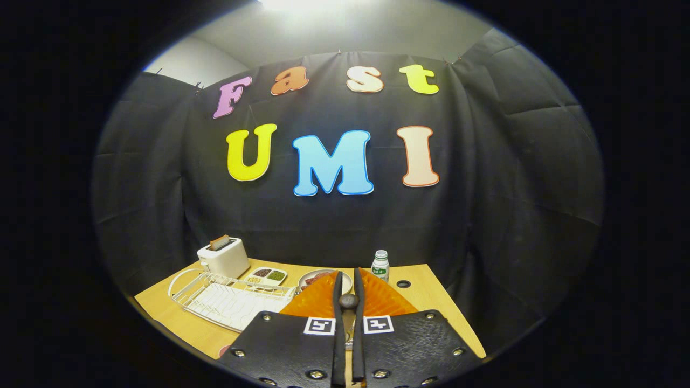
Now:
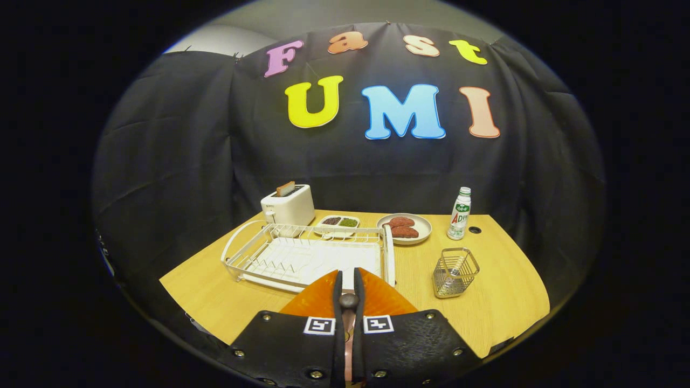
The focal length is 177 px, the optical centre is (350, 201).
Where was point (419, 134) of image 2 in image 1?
[345, 190]
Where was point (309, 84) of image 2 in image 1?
[247, 132]
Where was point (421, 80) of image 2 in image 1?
[355, 125]
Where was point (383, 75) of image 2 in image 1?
[316, 121]
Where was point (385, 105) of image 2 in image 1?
[313, 159]
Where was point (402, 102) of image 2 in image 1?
[330, 154]
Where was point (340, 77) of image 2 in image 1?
[274, 126]
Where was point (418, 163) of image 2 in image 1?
[344, 218]
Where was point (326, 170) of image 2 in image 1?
[258, 224]
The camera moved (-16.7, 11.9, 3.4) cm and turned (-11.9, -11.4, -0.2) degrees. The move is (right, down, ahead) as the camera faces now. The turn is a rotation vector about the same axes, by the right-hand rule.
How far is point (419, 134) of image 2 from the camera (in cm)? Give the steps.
In image 1: (345, 190)
Lens distortion: too large to triangulate
Depth: about 65.6 cm
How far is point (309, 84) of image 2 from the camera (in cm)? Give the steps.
In image 1: (247, 132)
Lens distortion: too large to triangulate
Depth: about 66.9 cm
